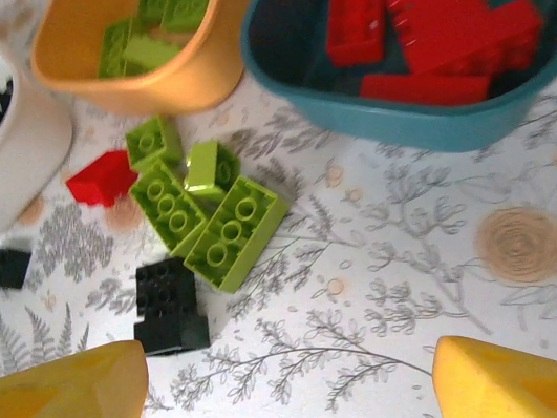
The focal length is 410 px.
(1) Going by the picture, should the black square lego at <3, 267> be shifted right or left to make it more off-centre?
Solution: Left.
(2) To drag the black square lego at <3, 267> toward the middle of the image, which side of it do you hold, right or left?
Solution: Right.
